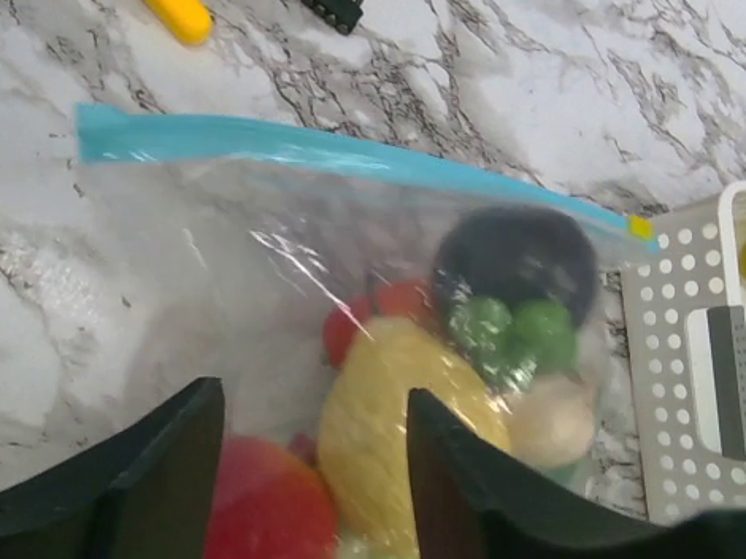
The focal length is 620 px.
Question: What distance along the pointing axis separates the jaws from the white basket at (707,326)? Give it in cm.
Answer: 12.8 cm

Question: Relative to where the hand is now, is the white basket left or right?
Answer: right

